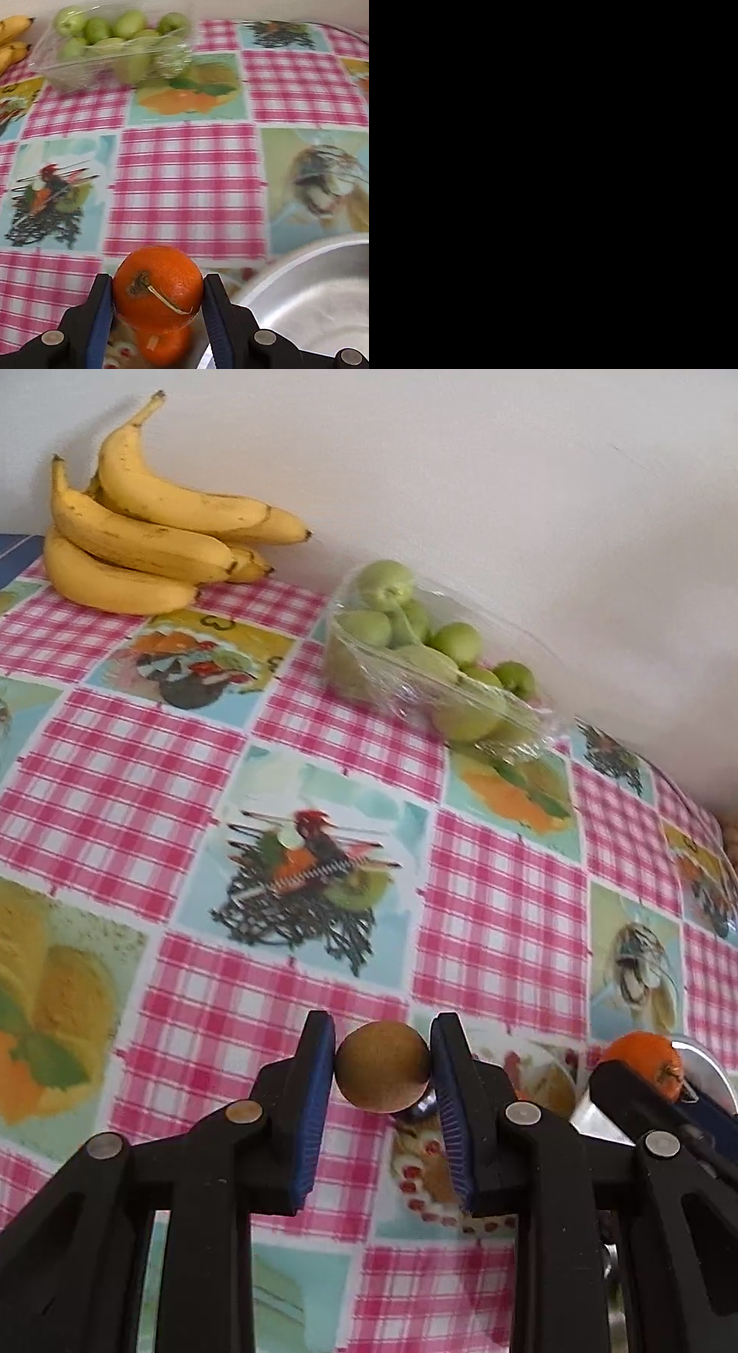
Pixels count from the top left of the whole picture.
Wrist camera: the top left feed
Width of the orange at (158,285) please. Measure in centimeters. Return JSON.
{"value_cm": 3.5}
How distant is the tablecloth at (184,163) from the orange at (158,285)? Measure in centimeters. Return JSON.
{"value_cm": 15.8}
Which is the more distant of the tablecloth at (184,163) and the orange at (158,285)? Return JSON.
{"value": "tablecloth"}
